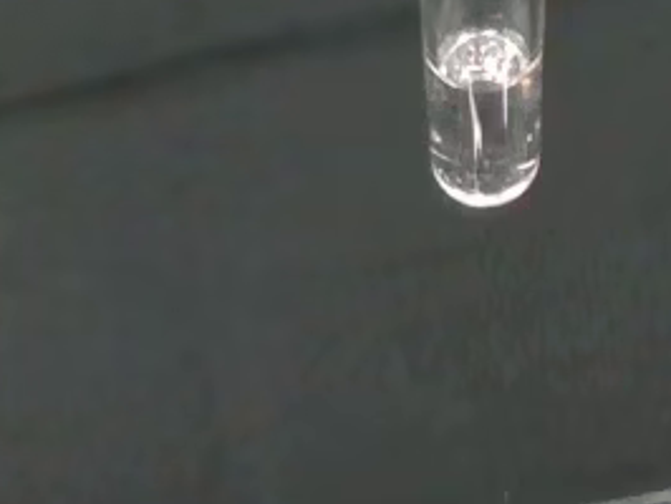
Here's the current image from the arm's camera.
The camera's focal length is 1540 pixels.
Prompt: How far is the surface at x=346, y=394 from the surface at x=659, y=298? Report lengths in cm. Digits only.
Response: 8.7

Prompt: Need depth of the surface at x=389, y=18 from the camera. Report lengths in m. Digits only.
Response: 0.493

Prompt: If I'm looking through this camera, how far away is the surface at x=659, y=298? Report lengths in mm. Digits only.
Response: 414

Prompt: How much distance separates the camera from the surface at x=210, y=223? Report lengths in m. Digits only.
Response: 0.457

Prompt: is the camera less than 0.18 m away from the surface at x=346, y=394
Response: No

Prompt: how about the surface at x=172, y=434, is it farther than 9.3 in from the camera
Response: Yes

